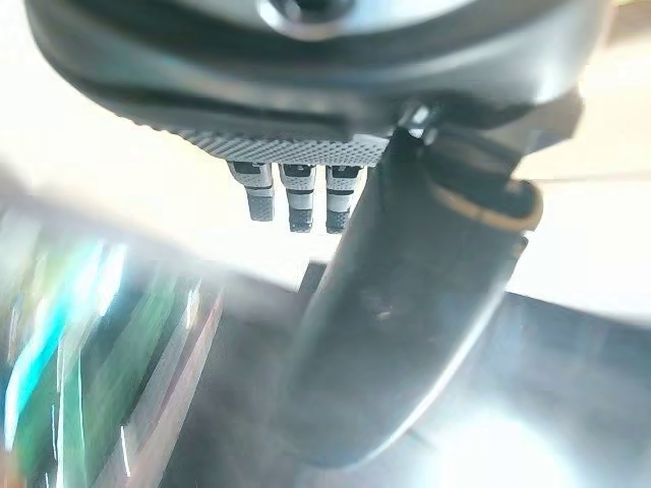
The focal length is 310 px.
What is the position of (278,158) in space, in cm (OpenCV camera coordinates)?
(-1.6, -2.6, 8.0)

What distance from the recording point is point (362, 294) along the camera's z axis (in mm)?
61

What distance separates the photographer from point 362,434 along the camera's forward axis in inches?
2.81

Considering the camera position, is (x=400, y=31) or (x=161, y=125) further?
(x=161, y=125)

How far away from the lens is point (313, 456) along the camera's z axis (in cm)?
7.8

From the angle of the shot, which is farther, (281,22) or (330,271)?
(330,271)

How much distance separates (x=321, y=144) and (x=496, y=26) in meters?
0.04

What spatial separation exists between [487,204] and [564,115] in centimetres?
1.8

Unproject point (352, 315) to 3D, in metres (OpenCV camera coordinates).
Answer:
(0.003, 0.012, 0.062)

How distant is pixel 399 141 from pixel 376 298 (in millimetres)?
29

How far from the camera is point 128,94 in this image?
0.05m

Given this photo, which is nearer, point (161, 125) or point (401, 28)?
point (401, 28)

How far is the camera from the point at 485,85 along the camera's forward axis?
0.147ft

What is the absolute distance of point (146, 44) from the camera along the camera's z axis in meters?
0.04

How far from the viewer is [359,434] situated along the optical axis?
71 millimetres

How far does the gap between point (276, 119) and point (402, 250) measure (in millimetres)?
33

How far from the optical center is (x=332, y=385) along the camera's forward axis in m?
0.07

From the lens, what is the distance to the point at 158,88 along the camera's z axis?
0.166 ft

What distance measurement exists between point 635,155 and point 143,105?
33.9 cm

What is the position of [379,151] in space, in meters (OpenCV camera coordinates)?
(0.009, -0.023, 0.067)

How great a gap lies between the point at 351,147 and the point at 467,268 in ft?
0.11
